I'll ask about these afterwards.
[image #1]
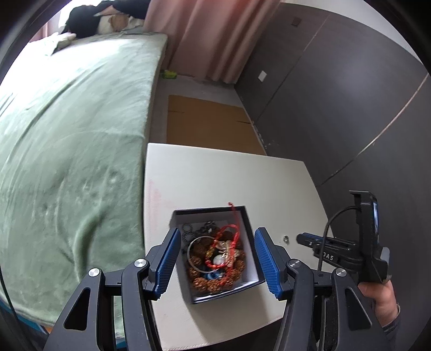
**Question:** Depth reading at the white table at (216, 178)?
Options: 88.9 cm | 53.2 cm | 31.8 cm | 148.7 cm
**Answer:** 31.8 cm

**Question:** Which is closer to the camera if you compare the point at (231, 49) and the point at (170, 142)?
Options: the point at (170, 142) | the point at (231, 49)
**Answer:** the point at (170, 142)

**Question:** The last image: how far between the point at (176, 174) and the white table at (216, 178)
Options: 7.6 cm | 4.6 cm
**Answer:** 7.6 cm

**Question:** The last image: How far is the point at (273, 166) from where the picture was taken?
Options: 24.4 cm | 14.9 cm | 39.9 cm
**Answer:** 39.9 cm

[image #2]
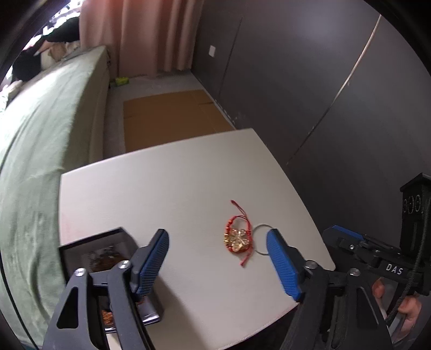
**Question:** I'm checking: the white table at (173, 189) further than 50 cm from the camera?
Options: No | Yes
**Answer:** No

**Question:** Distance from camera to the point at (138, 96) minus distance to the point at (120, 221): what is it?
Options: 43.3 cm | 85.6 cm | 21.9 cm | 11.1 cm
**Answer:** 85.6 cm

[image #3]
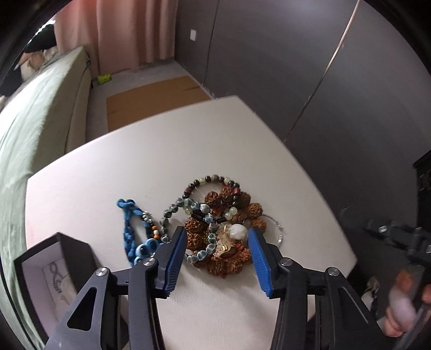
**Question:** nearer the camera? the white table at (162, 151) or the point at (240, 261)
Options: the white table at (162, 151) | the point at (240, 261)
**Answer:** the point at (240, 261)

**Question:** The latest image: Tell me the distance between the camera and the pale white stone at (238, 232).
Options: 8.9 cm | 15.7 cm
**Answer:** 15.7 cm

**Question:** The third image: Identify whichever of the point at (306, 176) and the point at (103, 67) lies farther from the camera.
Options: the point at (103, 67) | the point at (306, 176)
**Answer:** the point at (103, 67)

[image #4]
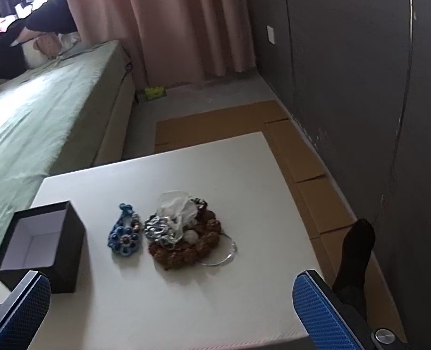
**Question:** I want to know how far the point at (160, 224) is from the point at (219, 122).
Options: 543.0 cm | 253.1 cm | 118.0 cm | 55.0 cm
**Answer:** 118.0 cm

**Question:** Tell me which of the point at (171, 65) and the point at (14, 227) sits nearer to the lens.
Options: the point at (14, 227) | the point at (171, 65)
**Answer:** the point at (14, 227)

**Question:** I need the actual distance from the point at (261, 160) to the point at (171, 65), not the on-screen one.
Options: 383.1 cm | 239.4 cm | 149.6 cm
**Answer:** 149.6 cm

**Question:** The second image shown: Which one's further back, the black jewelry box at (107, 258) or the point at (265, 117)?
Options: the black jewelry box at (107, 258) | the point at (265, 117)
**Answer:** the point at (265, 117)

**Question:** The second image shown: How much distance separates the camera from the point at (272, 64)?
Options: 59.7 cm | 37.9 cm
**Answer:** 59.7 cm

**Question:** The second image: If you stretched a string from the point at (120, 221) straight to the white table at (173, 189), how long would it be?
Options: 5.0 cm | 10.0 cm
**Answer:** 10.0 cm

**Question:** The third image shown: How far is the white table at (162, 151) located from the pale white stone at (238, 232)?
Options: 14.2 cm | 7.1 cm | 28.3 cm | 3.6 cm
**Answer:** 14.2 cm

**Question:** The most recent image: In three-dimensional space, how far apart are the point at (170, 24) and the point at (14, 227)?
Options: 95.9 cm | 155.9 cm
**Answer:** 155.9 cm

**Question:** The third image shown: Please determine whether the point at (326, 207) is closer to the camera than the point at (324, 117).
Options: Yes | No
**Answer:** Yes

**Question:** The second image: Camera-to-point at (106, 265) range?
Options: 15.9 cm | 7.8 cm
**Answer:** 15.9 cm

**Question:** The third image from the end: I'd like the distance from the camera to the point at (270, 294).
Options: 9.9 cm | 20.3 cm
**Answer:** 20.3 cm

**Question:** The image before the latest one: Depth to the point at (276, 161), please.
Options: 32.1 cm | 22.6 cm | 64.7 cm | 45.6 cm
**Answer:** 22.6 cm

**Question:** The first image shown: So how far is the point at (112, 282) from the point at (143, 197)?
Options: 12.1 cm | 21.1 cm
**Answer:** 21.1 cm

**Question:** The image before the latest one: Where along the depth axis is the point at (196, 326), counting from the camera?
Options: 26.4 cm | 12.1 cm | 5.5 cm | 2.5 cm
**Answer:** 12.1 cm

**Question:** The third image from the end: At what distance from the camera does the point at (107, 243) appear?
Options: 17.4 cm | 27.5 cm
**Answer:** 17.4 cm

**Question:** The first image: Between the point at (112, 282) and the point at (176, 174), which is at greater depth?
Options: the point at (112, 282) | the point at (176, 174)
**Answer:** the point at (176, 174)

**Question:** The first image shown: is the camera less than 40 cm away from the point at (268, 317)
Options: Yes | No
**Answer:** Yes

